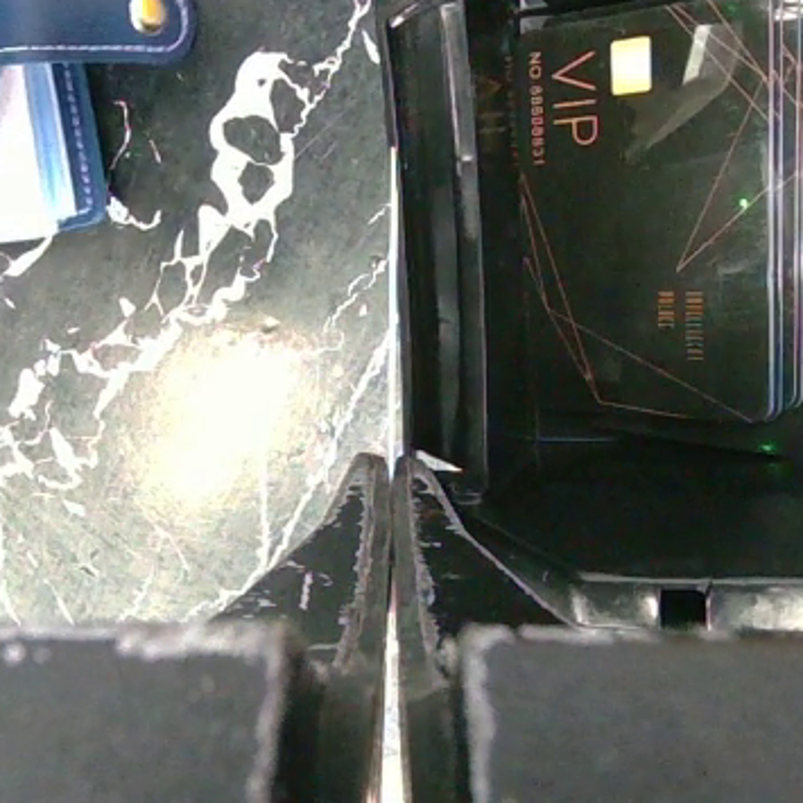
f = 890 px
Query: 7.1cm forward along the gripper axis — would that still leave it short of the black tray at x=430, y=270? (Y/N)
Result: N.
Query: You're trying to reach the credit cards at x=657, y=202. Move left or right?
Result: Right.
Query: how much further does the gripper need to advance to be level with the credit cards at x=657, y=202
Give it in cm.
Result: Around 6.5cm.
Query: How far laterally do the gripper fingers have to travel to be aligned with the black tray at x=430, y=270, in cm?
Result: 0.7cm to the right.
